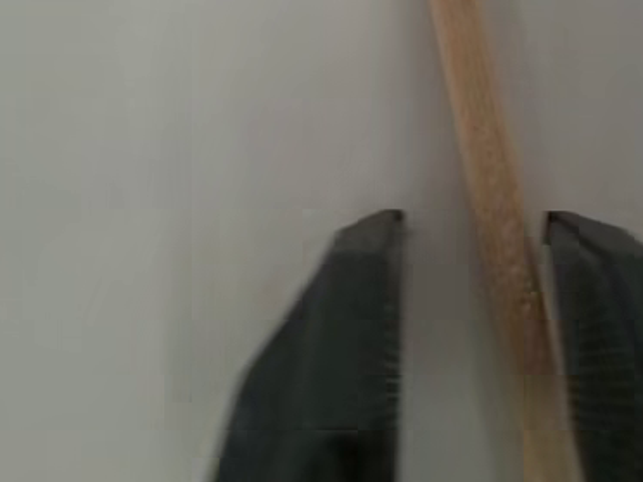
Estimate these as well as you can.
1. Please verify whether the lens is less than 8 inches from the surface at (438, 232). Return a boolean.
true
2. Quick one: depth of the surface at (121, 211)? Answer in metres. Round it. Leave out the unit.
0.11
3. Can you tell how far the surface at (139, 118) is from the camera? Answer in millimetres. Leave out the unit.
116
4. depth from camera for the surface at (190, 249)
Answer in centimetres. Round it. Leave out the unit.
11
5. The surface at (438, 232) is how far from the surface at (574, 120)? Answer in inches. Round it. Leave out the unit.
1
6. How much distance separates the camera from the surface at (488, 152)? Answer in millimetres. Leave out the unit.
97
